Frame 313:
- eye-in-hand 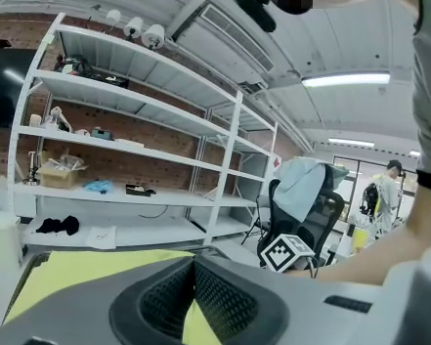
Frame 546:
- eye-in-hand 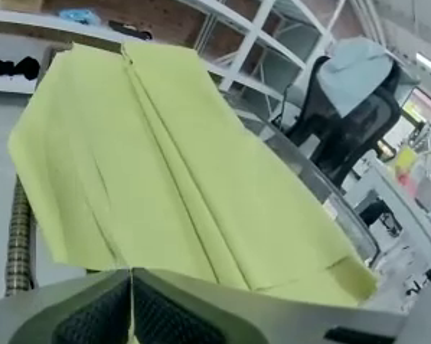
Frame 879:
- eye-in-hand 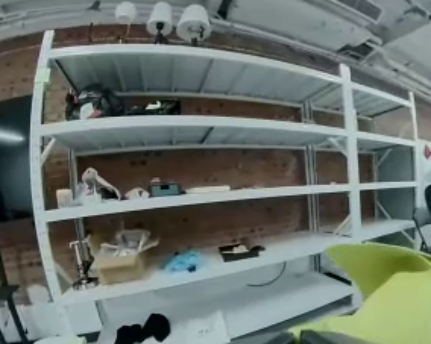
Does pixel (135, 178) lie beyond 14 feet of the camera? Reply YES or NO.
NO.

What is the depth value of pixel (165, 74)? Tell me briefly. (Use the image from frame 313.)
I'd say 4.4 feet.

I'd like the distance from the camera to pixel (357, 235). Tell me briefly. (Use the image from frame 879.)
Its depth is about 4.7 feet.

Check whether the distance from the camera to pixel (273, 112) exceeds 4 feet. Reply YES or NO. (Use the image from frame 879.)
YES.

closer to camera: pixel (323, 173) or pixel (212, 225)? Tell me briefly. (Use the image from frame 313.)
Pixel (323, 173) is closer to the camera.

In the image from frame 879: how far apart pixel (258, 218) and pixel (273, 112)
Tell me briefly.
It's about 3.3 feet.

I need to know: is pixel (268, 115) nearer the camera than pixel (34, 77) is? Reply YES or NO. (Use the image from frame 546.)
NO.

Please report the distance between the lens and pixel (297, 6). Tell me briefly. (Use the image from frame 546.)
Around 5.7 feet.

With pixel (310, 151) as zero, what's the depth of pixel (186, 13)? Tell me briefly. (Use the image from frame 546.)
2.0 feet, approximately.

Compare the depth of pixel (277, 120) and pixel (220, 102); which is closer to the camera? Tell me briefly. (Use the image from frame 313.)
It's pixel (220, 102).

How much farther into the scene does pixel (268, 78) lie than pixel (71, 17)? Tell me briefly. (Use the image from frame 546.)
Roughly 6.1 feet.

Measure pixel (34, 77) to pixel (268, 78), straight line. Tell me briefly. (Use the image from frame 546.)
Estimated: 8.3 feet.

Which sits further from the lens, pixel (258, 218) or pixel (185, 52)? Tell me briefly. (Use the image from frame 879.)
Pixel (258, 218).

